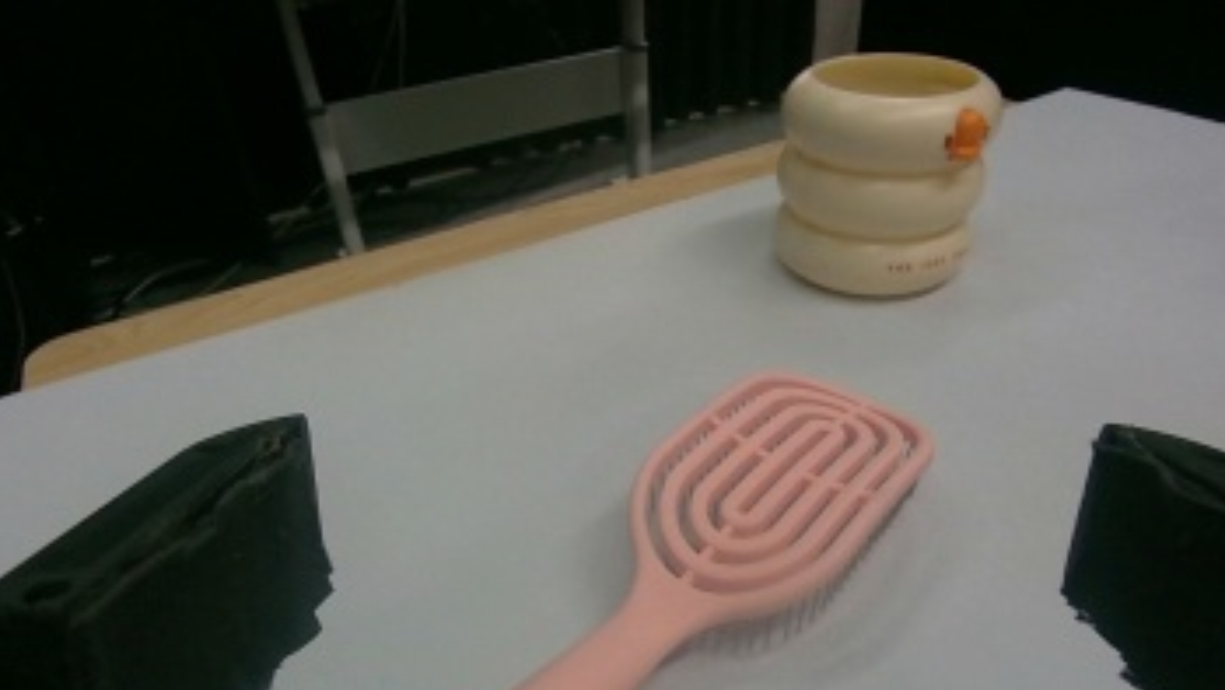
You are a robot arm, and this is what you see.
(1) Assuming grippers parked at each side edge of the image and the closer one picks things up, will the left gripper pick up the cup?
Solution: no
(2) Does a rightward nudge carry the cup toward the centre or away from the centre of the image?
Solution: away from the centre
